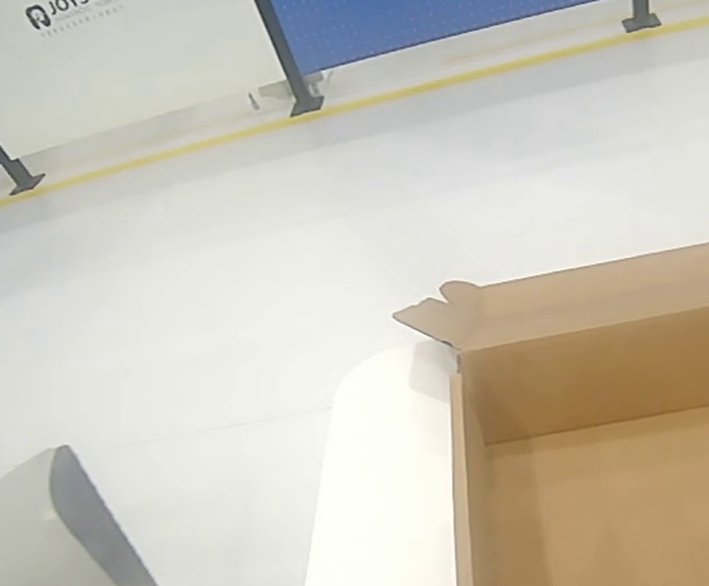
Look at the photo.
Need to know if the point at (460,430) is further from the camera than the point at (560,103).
no
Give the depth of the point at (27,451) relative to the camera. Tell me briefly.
The depth of the point at (27,451) is 1.84 m.
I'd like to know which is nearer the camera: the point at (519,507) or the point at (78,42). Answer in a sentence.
Comparing how far the point at (519,507) and the point at (78,42) are from the camera, the nearer is the point at (519,507).
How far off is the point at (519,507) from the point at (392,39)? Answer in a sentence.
The distance from the point at (392,39) to the point at (519,507) is 2.94 m.
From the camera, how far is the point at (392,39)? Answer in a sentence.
The point at (392,39) appears at a camera distance of 3.04 m.
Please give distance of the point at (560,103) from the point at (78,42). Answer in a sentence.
From the point at (560,103) to the point at (78,42) it is 2.07 m.
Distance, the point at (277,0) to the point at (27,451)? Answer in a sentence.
Between the point at (277,0) and the point at (27,451), the distance is 2.06 m.
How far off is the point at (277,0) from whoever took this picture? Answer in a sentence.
From where the picture was taken, the point at (277,0) is about 3.00 m away.
